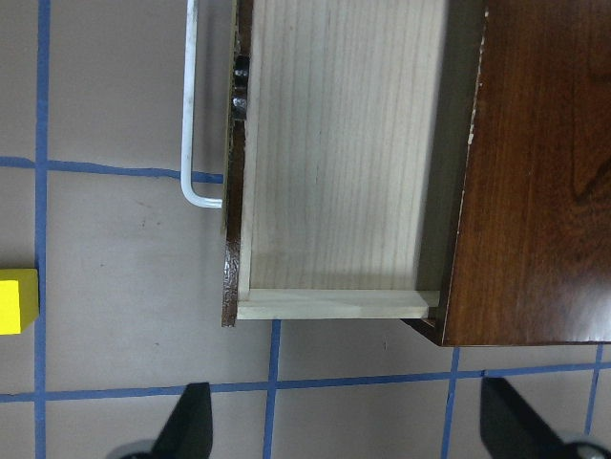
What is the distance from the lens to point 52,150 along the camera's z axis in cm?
42.8

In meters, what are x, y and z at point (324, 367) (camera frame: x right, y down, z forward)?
(0.019, 0.164, 0.532)

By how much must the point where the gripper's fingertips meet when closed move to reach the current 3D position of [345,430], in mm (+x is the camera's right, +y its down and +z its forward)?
(34, 191, 391)

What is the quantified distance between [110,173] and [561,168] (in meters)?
0.404

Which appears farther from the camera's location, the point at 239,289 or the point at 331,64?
the point at 331,64

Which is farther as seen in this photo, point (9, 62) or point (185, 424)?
point (9, 62)

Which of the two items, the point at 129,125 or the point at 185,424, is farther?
the point at 129,125

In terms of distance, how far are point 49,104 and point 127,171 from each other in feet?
0.303

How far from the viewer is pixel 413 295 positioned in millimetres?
384

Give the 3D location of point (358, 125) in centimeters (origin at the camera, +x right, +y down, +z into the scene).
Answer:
(4.3, -9.0, 37.9)

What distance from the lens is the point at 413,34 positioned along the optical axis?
1.243ft

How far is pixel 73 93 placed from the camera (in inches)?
16.79

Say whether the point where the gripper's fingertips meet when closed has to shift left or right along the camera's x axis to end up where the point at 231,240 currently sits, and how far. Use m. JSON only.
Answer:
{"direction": "left", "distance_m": 0.064}

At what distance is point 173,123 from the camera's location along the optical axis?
1.488 feet

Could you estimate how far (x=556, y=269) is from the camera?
1.118 feet

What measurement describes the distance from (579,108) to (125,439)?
1.754 feet

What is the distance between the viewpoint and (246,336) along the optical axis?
0.503m

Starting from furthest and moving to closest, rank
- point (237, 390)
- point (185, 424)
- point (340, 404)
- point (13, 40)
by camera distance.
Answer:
point (340, 404) → point (237, 390) → point (13, 40) → point (185, 424)

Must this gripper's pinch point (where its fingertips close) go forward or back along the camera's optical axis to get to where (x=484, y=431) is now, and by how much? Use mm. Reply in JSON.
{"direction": "back", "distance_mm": 18}

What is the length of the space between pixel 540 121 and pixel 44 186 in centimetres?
44.1

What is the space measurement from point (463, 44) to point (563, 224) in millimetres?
156

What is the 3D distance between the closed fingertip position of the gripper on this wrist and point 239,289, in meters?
0.179

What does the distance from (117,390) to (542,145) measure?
1.530 feet

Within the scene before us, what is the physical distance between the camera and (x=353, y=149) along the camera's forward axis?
0.381 metres

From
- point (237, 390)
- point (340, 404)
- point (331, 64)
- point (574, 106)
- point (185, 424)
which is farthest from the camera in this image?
point (340, 404)

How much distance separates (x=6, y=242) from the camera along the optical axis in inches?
16.87

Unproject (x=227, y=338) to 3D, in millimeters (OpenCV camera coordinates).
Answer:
(-90, 121, 498)
